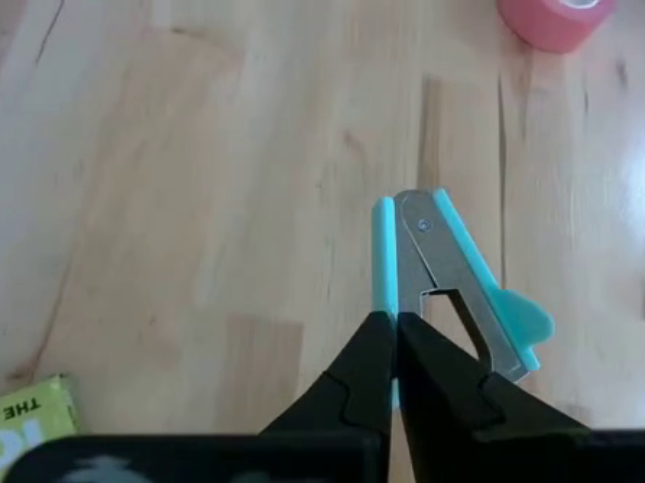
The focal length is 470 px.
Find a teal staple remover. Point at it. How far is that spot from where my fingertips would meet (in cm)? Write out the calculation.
Where the fingertips would meet: at (402, 338), depth ≈ 10.9 cm
Teal staple remover: at (428, 262), depth ≈ 12.4 cm
Ahead = object depth - fingertip depth = 12.4 - 10.9 = 1.5 cm
Right of the fingertips ≈ 0.8 cm
Down from the fingertips ≈ -1.7 cm
Straight-line distance = √(ahead² + right² + down²) = √(1.5² + 0.8² + (-1.7)²) = 2.4 cm
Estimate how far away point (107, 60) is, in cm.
19.7
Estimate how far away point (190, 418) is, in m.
0.16
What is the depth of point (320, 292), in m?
0.19
